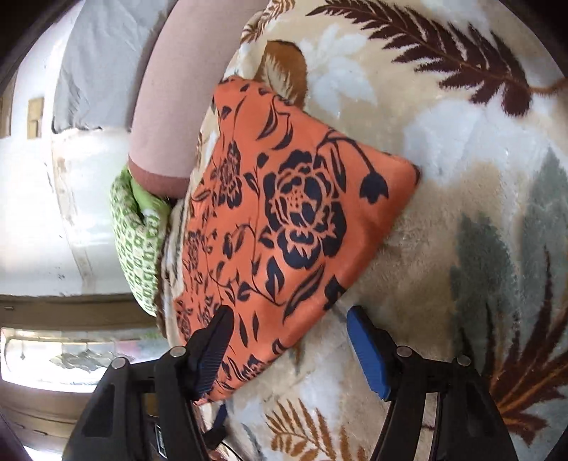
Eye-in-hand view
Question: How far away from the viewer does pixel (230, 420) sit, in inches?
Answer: 11.4 in, roughly.

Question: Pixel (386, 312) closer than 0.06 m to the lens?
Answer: No.

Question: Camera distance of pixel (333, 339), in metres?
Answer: Somewhere near 0.128 m.

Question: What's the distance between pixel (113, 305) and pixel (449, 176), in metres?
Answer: Looks like 1.462 m.

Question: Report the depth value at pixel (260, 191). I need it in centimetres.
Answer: The camera is 16.0 cm from pixel (260, 191).

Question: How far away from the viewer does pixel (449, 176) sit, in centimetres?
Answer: Looks like 6.7 cm.

